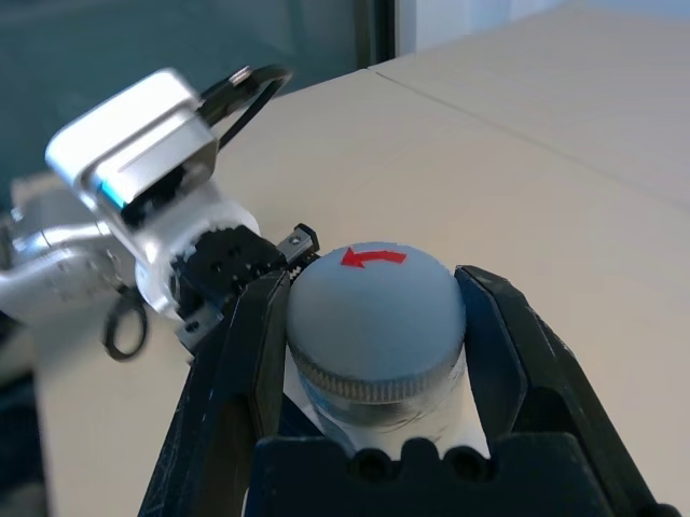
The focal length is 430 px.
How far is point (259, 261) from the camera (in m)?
0.204
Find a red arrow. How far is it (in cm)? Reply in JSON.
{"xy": [353, 259], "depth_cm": 12.8}
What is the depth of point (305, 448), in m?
0.064
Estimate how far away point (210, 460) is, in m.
0.068
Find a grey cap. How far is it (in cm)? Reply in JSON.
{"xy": [377, 307], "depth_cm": 11.4}
